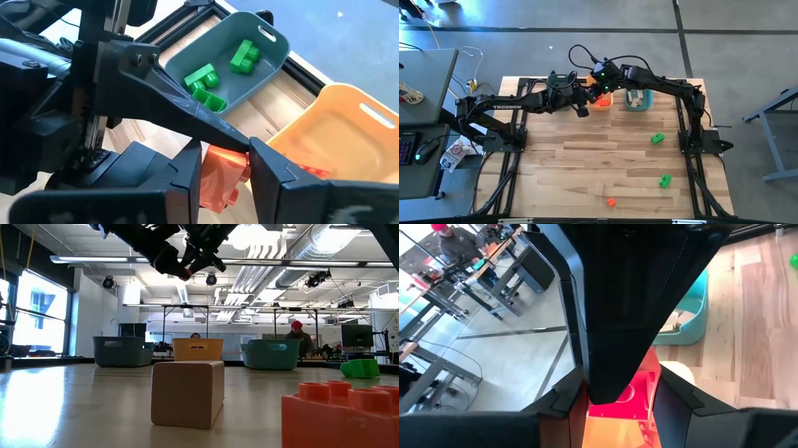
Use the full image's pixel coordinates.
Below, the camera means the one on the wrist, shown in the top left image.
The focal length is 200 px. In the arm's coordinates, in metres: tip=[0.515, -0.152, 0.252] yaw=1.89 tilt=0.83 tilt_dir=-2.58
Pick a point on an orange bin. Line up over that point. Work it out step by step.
Orange bin: pixel (337, 143)
Spot straight below the gripper: (222, 146)
Error right in the picture ≈ 0.142 m
Error up in the picture ≈ 0.063 m
Picture right, in the arm's axes = (cos(yaw), sin(yaw)) = (cos(1.89), sin(1.89)) = (-0.314, 0.949)
Picture up, in the arm's axes = (-sin(yaw), cos(yaw)) = (-0.949, -0.314)
Move = error right × picture right + error up × picture up = 0.142 × (-0.314, 0.949) + 0.063 × (-0.949, -0.314) = (-0.104, 0.115) m
New position = tip + move = (0.515, -0.152) + (-0.104, 0.115) = (0.411, -0.037) m
Length of the move = √((-0.104)² + 0.115²) = 0.155 m
Lined up before moving (within 0.02 m)? 0.155 ≥ 0.02, so no
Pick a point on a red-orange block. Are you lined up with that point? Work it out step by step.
Red-orange block: pixel (220, 175)
Spot straight below the gripper: (222, 146)
Error right in the picture ≈ -0.001 m
Error up in the picture ≈ -0.015 m
Picture right, in the arm's axes = (cos(yaw), sin(yaw)) = (cos(1.89), sin(1.89)) = (-0.314, 0.949)
Picture up, in the arm's axes = (-sin(yaw), cos(yaw)) = (-0.949, -0.314)
Move = error right × picture right + error up × picture up = -0.001 × (-0.314, 0.949) + (-0.015) × (-0.949, -0.314) = (0.015, 0.004) m
New position = tip + move = (0.515, -0.152) + (0.015, 0.004) = (0.530, -0.148) m
Length of the move = √(0.015² + 0.004²) = 0.016 m
Lined up (within 0.02 m)? 0.016 < 0.02, so yes
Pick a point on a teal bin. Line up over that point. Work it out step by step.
Teal bin: pixel (218, 46)
Spot straight below the gripper: (222, 146)
Error right in the picture ≈ -0.036 m
Error up in the picture ≈ 0.273 m
Picture right, in the arm's axes = (cos(yaw), sin(yaw)) = (cos(1.89), sin(1.89)) = (-0.314, 0.949)
Picture up, in the arm's axes = (-sin(yaw), cos(yaw)) = (-0.949, -0.314)
Move = error right × picture right + error up × picture up = -0.036 × (-0.314, 0.949) + 0.273 × (-0.949, -0.314) = (-0.248, -0.120) m
New position = tip + move = (0.515, -0.152) + (-0.248, -0.120) = (0.267, -0.272) m
Length of the move = √((-0.248)² + (-0.120)²) = 0.276 m
Lined up before moving (within 0.02 m)? 0.276 ≥ 0.02, so no
